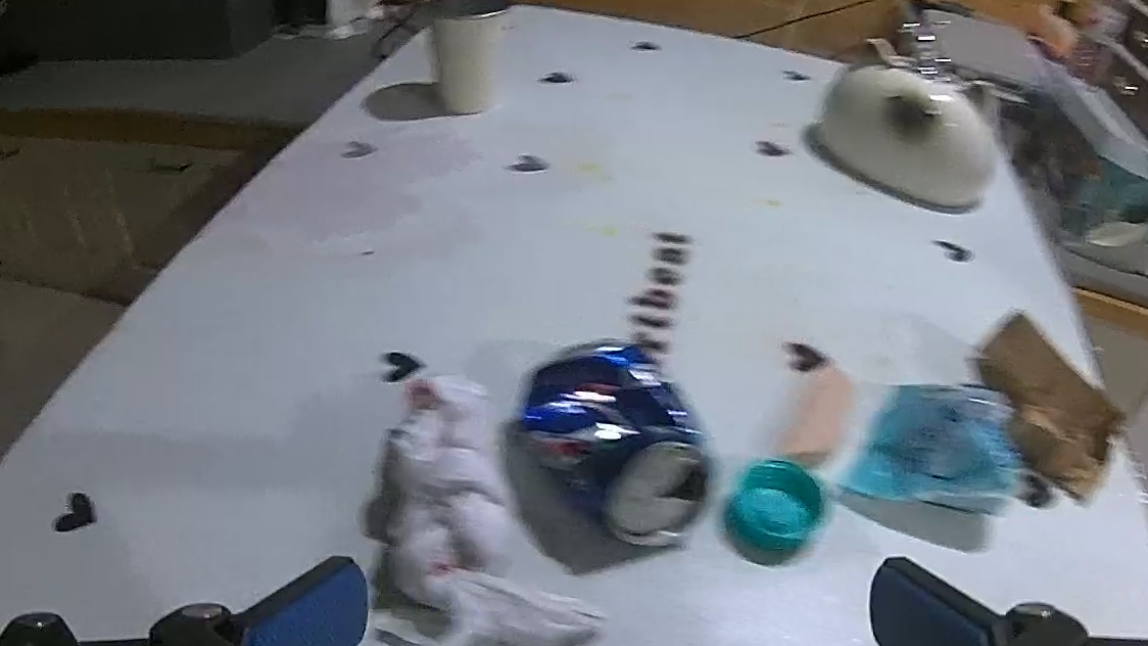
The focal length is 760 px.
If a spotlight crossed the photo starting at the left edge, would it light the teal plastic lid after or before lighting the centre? after
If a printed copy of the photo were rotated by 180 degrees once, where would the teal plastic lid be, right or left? left
